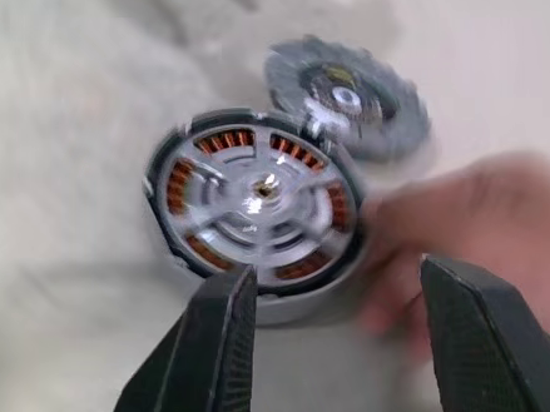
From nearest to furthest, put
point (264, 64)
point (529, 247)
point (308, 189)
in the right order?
point (529, 247) → point (308, 189) → point (264, 64)

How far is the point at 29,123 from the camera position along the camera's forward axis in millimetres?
206

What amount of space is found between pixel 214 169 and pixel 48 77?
9.6cm

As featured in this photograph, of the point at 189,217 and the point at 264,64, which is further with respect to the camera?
the point at 264,64

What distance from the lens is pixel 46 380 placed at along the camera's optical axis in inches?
5.75

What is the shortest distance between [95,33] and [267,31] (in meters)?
0.087

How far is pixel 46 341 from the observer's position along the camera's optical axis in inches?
6.04

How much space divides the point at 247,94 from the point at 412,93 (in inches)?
3.45

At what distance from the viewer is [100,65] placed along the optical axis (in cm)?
23.4

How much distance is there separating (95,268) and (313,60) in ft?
0.483

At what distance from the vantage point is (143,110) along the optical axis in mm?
221

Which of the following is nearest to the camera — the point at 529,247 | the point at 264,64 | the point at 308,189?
the point at 529,247

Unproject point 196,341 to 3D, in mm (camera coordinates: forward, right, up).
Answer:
(70, -11, -19)

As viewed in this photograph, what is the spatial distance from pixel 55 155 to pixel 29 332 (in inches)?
2.91

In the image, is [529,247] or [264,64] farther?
[264,64]

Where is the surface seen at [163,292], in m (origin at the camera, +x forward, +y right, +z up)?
(0.170, -0.038, -0.030)

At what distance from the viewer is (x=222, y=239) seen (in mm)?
174

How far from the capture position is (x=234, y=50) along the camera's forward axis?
0.258m

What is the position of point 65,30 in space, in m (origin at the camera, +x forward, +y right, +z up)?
(0.244, -0.100, 0.083)

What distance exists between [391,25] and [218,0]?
10.3 cm

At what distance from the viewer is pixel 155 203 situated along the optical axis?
0.176m

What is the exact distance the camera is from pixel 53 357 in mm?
151
